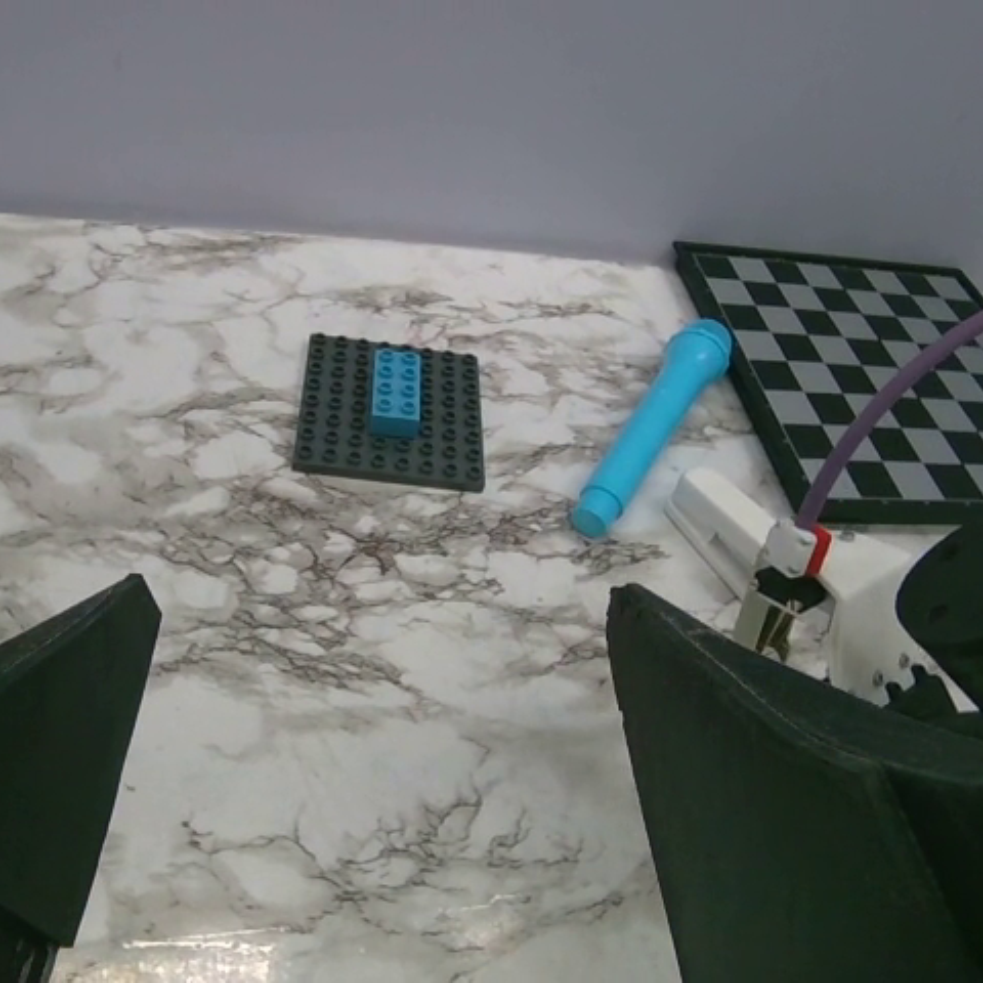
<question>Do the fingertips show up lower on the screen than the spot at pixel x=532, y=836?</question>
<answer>No</answer>
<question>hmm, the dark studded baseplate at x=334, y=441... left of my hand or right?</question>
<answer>left</answer>
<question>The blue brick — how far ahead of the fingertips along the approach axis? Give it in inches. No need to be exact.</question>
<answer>12</answer>
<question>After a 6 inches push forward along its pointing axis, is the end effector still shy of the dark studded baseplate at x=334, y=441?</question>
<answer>Yes</answer>
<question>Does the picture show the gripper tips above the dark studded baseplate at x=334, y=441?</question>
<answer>No</answer>
